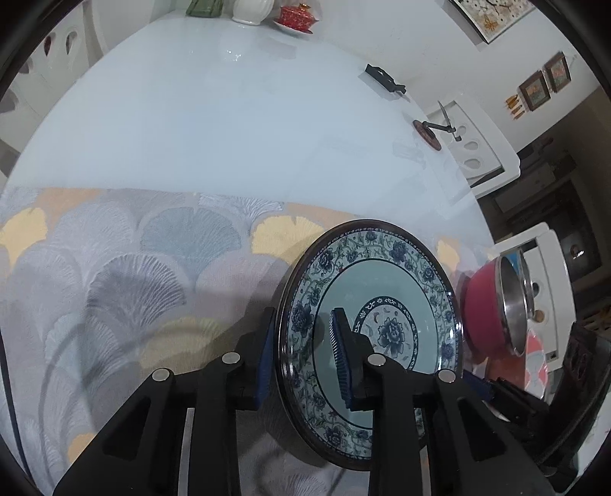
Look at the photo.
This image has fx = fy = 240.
1. Which sits further from the lens, the blue floral plate at pixel (x=381, y=305) or the fan-patterned cloth at pixel (x=125, y=266)?
Options: the blue floral plate | the fan-patterned cloth
the blue floral plate
2. Can you tell how far the surface at (x=300, y=403) is from the camera?
Options: 5.3 cm | 9.7 cm
9.7 cm
3. quick q: the surface at (x=265, y=150) under 10 cm from the cam?
Options: Yes | No
No
4. What depth does the camera see the surface at (x=282, y=432) at?
Options: 4.7 cm | 10.1 cm
10.1 cm
5. Quick one: depth of the surface at (x=431, y=218)?
Options: 27.1 cm | 7.0 cm | 13.7 cm
27.1 cm
